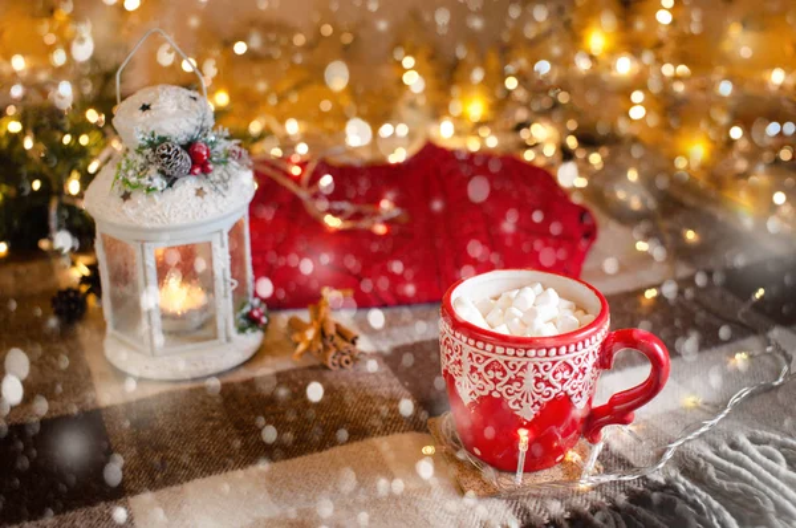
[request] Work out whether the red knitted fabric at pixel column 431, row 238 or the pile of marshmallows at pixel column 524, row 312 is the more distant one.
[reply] red knitted fabric
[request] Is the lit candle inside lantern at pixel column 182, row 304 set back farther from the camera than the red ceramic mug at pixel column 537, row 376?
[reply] Yes.
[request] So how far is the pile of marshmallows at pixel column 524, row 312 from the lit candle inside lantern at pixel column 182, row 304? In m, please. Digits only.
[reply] 0.231
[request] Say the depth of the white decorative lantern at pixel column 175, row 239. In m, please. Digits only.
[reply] 0.788
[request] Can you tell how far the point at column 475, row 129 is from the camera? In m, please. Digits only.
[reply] 1.199
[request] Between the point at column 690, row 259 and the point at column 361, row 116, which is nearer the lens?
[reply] point at column 690, row 259
